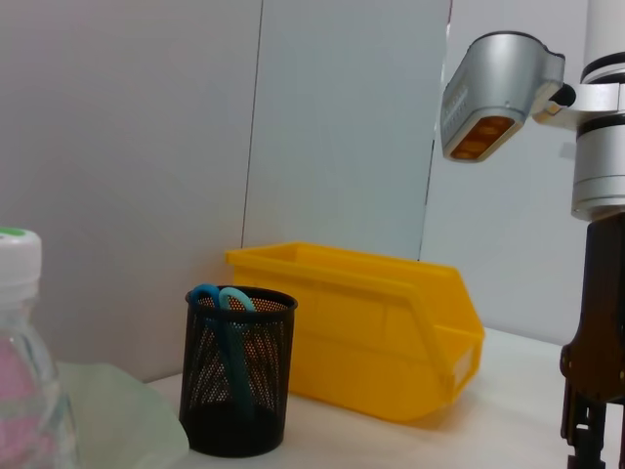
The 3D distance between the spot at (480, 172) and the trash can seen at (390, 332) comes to 471 mm.
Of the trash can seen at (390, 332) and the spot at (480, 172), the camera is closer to the trash can seen at (390, 332).
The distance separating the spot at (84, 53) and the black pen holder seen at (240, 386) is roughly 269 mm.
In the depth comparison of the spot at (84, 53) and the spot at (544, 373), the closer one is the spot at (84, 53).
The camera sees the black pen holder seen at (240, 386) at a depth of 414 mm.
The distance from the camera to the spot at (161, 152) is 514 mm.
